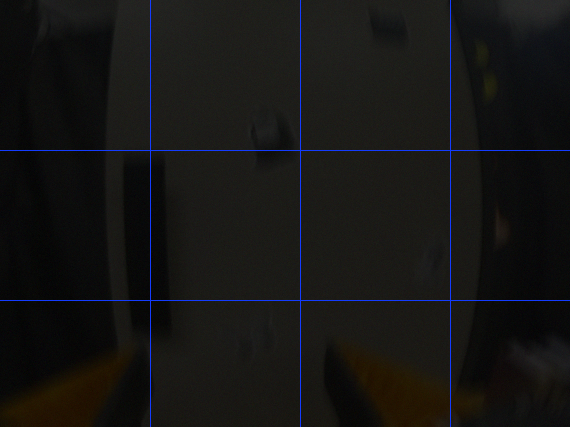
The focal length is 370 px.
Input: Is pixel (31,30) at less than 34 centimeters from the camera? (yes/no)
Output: no
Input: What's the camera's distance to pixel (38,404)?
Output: 7.8 centimeters
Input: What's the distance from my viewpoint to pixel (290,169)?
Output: 28.2 centimeters
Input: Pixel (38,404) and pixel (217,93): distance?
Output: 25.4 centimeters
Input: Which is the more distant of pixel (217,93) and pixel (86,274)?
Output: pixel (86,274)
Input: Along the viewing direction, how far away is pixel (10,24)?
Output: 71.3 centimeters
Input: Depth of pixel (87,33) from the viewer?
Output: 87.2 centimeters
